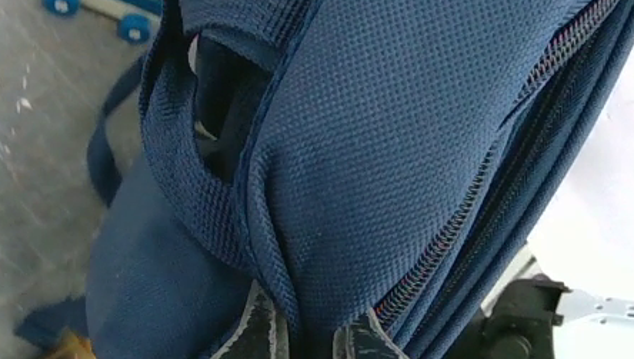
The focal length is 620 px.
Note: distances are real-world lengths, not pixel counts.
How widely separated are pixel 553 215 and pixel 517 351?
34.5 cm

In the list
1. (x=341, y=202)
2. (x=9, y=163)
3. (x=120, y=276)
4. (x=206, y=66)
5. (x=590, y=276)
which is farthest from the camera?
(x=590, y=276)

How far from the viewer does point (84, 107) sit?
0.497 metres

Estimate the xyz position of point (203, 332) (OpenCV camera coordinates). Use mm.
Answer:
(-27, 36, 146)

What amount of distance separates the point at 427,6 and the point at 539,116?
4.2 cm

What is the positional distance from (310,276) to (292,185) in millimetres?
18

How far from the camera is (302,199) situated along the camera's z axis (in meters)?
0.113

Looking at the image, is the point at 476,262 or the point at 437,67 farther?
the point at 476,262

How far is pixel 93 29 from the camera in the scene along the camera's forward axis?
53.2 centimetres

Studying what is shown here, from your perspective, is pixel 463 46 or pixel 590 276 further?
pixel 590 276

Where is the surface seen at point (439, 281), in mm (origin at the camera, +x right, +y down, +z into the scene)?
(26, 22, 131)

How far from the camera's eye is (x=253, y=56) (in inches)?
4.69

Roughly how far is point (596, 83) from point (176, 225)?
9.7 centimetres

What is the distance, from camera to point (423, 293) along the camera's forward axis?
13.0 centimetres

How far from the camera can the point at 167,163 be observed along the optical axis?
0.132 metres

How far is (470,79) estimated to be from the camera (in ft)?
0.348

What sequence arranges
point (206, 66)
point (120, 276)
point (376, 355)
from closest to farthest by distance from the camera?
point (376, 355)
point (206, 66)
point (120, 276)

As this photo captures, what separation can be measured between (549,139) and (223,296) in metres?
0.080

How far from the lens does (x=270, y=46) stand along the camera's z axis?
0.116m

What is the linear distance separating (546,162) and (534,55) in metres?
0.034

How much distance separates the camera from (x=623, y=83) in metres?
0.785

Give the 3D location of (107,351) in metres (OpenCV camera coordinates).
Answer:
(-0.054, 0.045, 0.159)
